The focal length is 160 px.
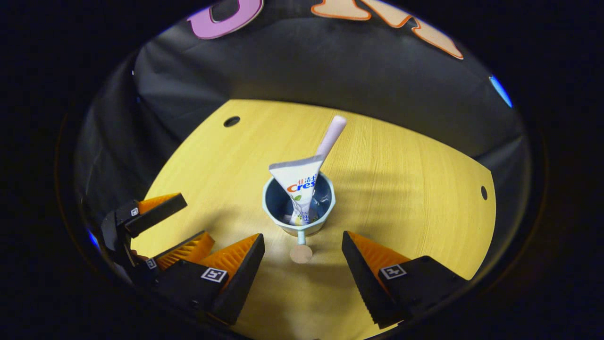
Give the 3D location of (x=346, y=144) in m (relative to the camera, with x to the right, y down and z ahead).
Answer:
(0.099, -0.077, 0.327)

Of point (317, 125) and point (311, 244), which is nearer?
point (311, 244)

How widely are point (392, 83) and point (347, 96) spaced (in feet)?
0.442

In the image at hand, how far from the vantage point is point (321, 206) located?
19.3cm

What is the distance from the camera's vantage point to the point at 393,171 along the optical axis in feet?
0.909

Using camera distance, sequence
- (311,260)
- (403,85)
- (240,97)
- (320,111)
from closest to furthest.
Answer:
(311,260) → (403,85) → (320,111) → (240,97)

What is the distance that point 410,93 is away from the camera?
0.835 feet

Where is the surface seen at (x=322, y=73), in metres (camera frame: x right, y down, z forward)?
(0.051, -0.291, 0.306)

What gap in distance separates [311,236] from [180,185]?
0.351m

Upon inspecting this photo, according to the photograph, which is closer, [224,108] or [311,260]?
[311,260]

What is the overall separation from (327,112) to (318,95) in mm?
64

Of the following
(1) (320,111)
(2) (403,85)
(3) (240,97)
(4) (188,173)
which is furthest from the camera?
(3) (240,97)

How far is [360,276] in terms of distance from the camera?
0.084 metres

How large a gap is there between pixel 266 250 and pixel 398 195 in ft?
0.880

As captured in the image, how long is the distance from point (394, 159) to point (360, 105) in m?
0.198

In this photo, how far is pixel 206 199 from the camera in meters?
0.277

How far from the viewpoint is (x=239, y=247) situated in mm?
115

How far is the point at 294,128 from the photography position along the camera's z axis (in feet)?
1.204

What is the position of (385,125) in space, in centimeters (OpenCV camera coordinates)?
(23.2, -15.5, 35.8)

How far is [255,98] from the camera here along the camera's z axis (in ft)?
1.462

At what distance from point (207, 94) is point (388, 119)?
2.132 ft

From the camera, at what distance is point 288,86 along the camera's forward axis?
0.373m

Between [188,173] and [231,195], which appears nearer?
[231,195]
